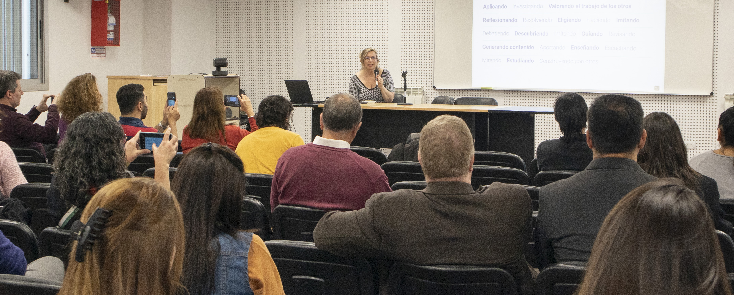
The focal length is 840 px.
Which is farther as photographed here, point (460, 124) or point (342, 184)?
point (342, 184)

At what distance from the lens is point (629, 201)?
1.36 metres

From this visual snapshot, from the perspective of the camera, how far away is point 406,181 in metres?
4.74

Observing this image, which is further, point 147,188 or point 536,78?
point 536,78

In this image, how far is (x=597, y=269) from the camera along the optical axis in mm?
1352

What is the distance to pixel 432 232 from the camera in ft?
9.27

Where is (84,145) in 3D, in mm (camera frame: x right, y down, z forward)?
(-1115, -8, 3305)

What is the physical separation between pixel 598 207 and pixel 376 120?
650 cm

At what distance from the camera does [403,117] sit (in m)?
9.26

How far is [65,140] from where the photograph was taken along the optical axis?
3.38 m

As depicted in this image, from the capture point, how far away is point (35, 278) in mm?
2338

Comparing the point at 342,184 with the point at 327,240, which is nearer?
the point at 327,240

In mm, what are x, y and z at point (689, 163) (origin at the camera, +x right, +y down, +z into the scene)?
(1635, 80, 4304)

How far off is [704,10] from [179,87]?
6.73m

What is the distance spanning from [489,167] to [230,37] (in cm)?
828

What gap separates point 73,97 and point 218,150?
4.07 metres

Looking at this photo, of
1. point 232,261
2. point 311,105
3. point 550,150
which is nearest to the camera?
point 232,261

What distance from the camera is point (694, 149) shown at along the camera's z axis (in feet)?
33.8

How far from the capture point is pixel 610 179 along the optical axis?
3.00 metres

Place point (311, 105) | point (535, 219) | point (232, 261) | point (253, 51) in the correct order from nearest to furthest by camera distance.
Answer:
point (232, 261) → point (535, 219) → point (311, 105) → point (253, 51)

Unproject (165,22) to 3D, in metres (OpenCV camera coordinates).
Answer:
(-2.85, -1.78, 11.87)

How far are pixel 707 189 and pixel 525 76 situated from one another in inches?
294

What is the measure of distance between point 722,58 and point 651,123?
6962mm
